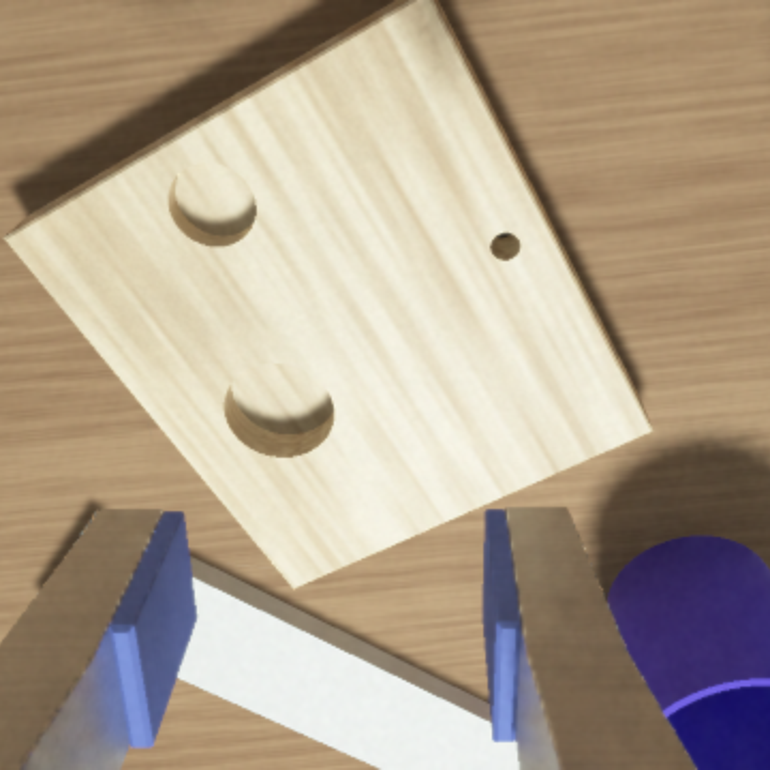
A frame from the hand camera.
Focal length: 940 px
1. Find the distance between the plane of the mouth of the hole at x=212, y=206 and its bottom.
6 millimeters.
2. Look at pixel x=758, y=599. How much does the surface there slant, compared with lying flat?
86°.
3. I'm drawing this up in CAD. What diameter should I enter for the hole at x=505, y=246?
5 millimeters.
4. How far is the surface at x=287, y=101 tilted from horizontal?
0°.
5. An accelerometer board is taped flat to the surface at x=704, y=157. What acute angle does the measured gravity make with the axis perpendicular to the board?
0°.
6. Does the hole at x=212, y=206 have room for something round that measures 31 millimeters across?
Nope.
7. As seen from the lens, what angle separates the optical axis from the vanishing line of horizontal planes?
60°.
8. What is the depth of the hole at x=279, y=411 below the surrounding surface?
9 millimeters.
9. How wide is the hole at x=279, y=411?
22 millimeters.
